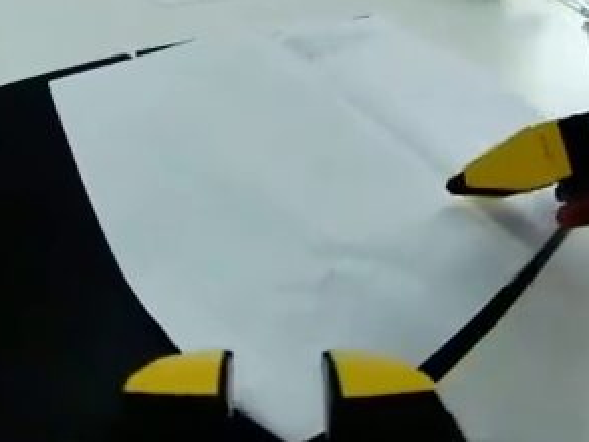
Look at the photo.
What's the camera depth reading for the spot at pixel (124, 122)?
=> 25.2 centimeters
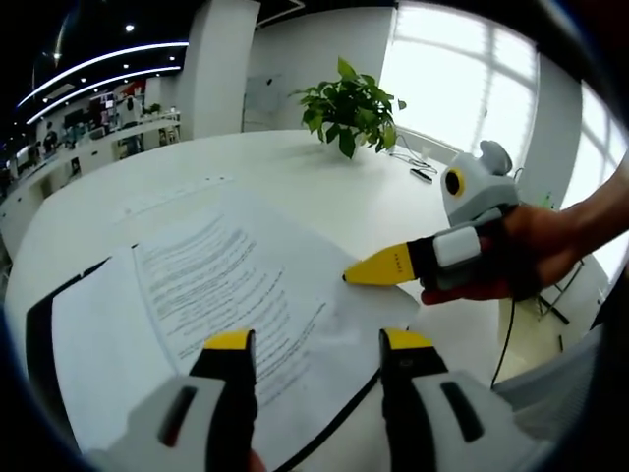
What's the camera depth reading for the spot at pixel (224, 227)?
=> 27.3 centimeters
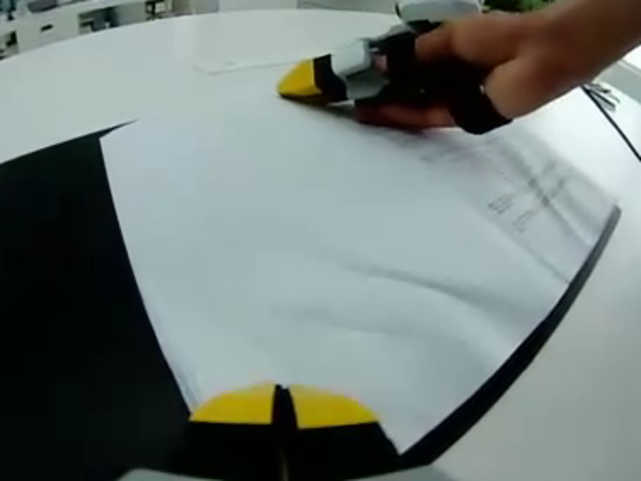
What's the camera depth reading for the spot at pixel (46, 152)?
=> 23.0 centimeters
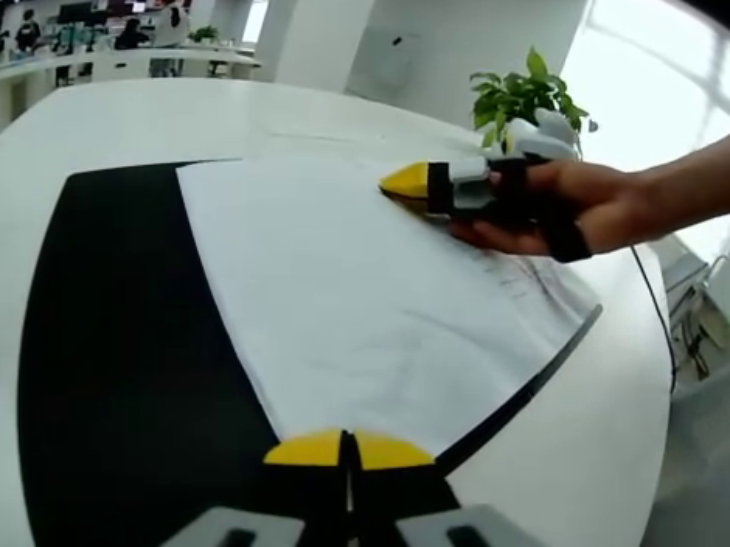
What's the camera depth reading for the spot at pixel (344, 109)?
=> 75.7 centimeters
